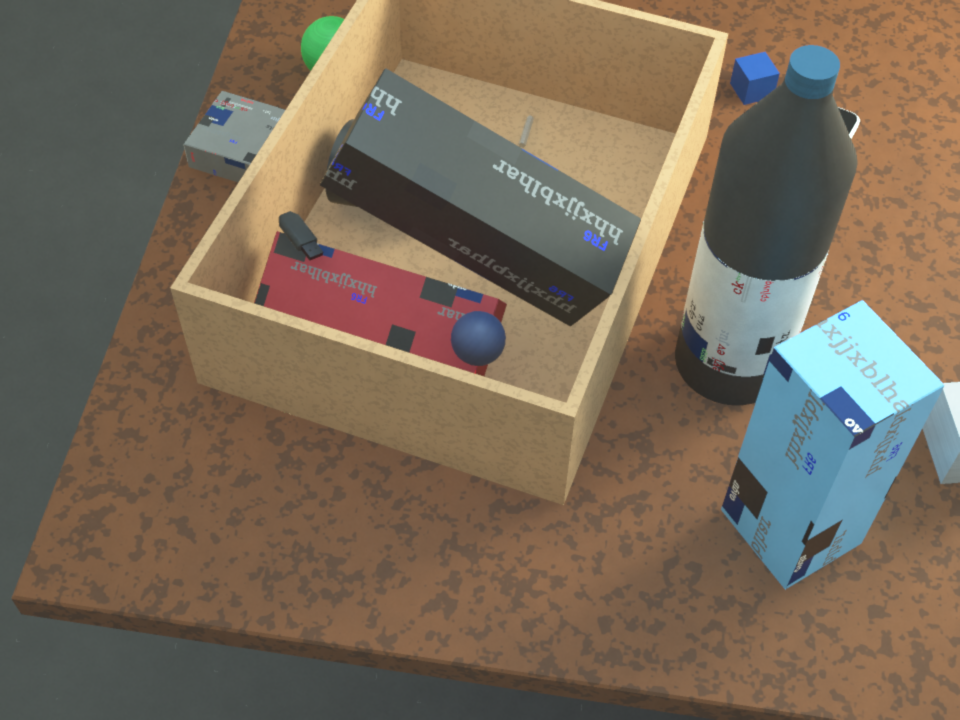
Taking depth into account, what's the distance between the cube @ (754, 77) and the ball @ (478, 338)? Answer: 0.426m.
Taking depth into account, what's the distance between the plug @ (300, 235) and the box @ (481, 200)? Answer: 0.158m.
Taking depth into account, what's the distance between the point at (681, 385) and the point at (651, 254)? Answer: 0.105m.
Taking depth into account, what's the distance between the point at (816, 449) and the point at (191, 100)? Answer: 1.485m.
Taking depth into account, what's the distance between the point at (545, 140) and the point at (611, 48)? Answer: 0.100m.
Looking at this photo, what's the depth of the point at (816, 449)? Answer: 0.825m.
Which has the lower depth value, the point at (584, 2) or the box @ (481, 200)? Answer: The box @ (481, 200).
